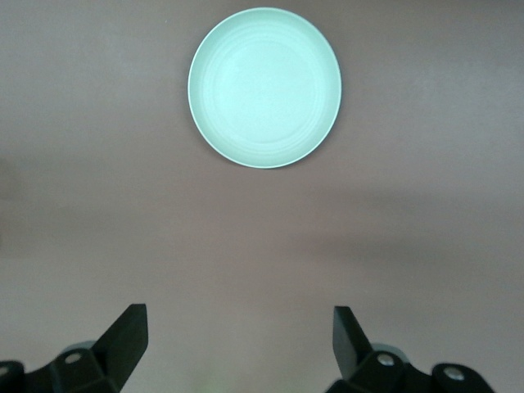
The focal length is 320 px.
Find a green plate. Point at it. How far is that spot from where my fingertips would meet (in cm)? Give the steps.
Where the fingertips would meet: at (243, 313), depth ≈ 16.4 cm
Green plate: at (265, 88), depth ≈ 48.7 cm
Forward = object depth - fingertip depth = 48.7 - 16.4 = 32.3 cm
Right of the fingertips ≈ 1.3 cm
Down from the fingertips ≈ -22.9 cm
Straight-line distance = sqrt(forward^2 + right^2 + down^2) = sqrt(32.3^2 + 1.3^2 + (-22.9)^2) = 39.6 cm
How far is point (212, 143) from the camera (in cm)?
49.4
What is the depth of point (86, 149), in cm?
51.7
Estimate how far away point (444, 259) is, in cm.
54.9
